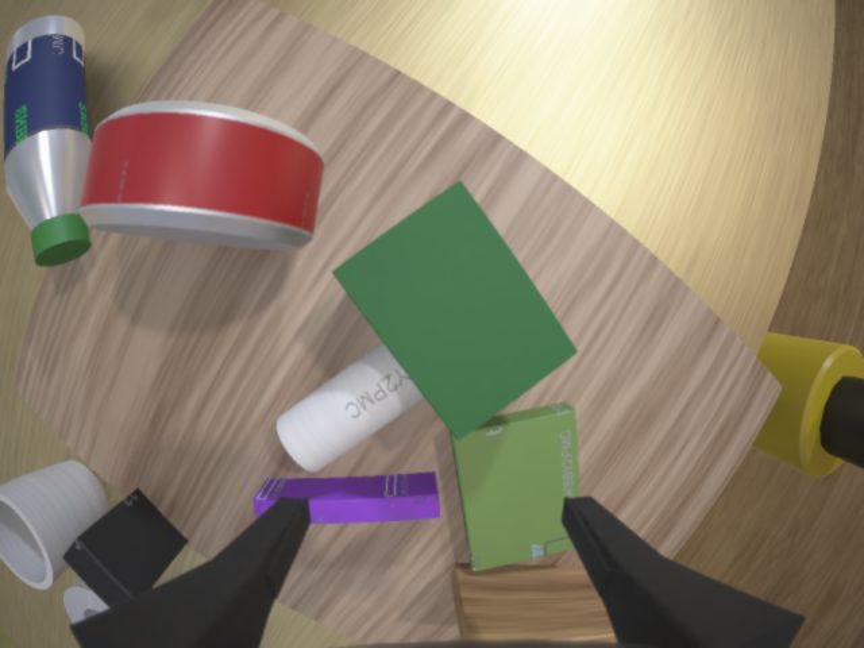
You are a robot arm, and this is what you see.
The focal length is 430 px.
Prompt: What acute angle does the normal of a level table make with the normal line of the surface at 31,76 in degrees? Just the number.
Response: 25

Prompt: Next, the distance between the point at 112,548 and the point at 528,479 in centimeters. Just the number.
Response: 19

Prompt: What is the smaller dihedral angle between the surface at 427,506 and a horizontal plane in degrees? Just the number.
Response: 0

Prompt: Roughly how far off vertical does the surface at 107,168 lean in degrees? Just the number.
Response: 75

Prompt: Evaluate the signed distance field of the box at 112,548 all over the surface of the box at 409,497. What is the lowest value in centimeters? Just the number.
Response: 6

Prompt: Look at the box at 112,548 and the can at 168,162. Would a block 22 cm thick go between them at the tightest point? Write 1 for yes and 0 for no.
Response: 0

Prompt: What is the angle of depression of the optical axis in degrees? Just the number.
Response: 84

